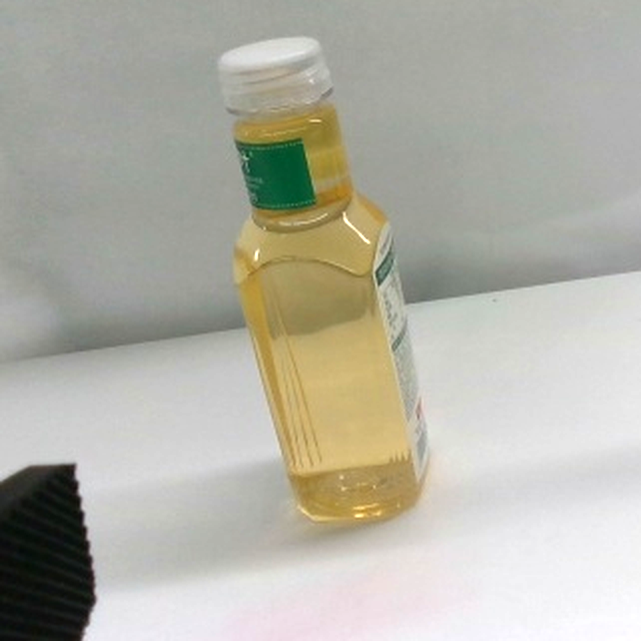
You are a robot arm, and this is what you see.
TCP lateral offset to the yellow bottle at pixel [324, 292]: Left by 46 mm.
